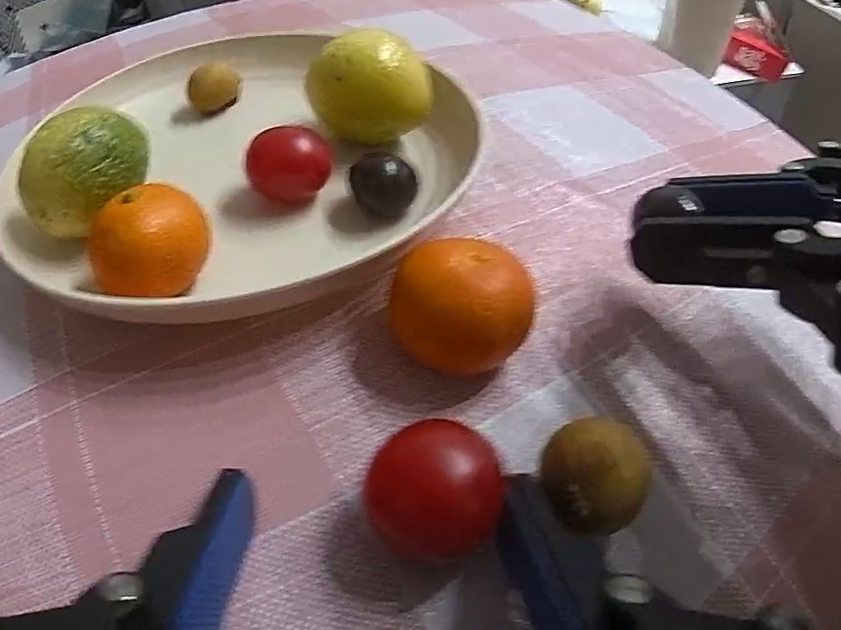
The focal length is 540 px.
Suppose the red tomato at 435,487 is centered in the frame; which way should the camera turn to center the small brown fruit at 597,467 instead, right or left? Right
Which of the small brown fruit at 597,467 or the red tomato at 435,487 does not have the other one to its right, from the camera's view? The small brown fruit
